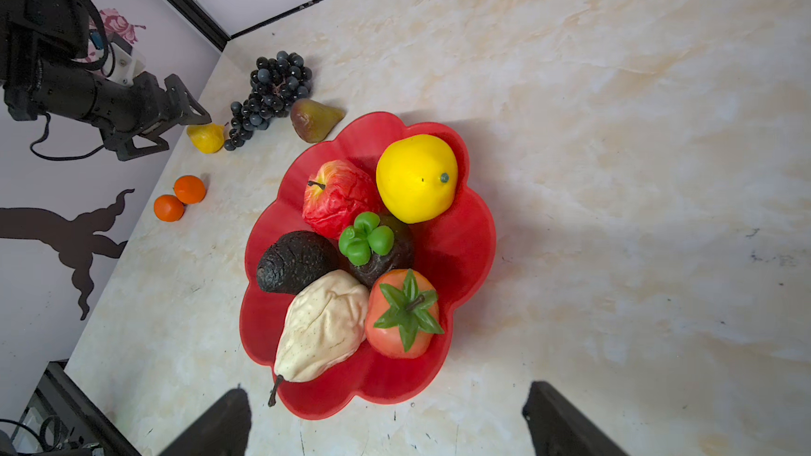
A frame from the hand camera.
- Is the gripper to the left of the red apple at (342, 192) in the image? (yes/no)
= no
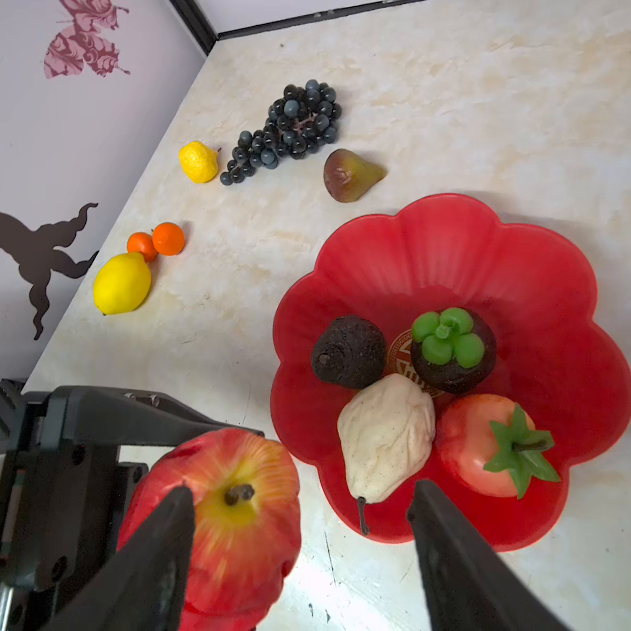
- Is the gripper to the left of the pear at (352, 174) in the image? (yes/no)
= yes
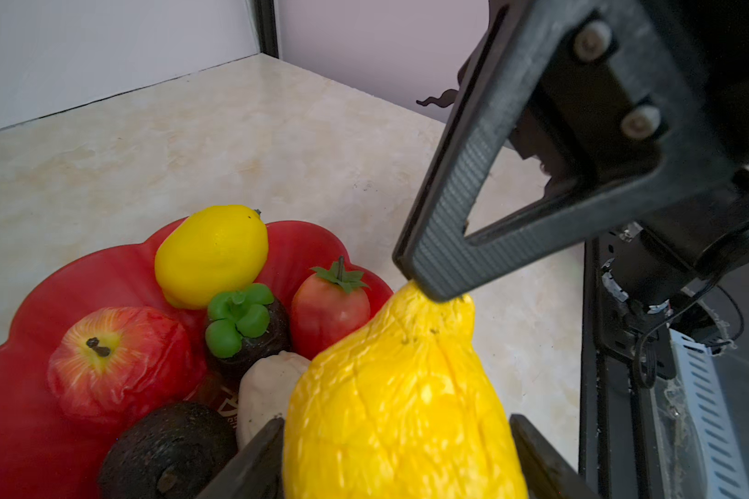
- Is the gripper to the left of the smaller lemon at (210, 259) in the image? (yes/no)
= no
